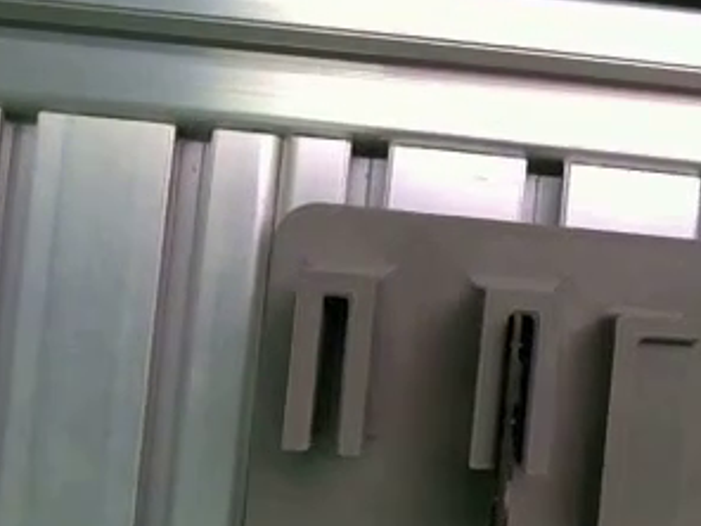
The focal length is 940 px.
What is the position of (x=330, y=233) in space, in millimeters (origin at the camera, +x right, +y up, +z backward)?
(-4, 6, -205)

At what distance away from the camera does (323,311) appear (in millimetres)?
181

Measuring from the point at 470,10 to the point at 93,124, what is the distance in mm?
88

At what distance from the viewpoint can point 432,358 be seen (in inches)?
8.00

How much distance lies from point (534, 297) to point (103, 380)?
0.098m

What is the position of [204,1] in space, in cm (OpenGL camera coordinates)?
(-3.2, 5.9, -21.3)

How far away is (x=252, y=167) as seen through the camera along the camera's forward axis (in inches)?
8.35

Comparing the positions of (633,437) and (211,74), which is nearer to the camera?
(633,437)

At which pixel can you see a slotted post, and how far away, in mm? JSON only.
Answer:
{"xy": [515, 377], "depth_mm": 177}

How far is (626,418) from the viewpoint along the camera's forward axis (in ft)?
0.625

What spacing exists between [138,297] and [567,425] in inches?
3.87

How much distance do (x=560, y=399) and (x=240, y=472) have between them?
72mm

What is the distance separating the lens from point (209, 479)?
8.29 inches

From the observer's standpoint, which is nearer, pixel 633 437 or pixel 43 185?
pixel 633 437

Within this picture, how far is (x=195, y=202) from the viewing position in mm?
214

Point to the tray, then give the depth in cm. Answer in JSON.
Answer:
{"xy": [377, 515], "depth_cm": 20.4}

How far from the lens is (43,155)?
0.214m

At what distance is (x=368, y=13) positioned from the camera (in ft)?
0.693
